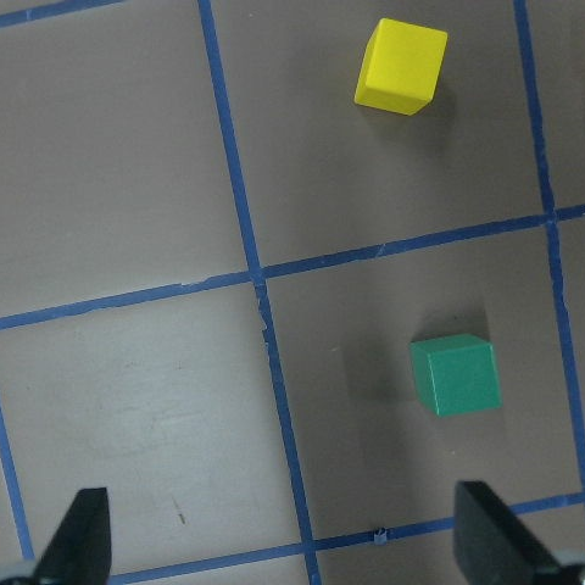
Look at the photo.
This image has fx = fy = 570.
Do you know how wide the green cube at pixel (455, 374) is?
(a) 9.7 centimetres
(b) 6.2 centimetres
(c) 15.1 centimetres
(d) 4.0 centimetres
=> b
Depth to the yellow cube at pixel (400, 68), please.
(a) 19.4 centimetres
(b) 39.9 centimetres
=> b
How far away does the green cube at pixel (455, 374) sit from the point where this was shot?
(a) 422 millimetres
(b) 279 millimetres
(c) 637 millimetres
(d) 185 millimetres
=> a
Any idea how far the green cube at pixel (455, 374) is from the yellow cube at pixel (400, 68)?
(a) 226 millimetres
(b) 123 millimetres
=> a
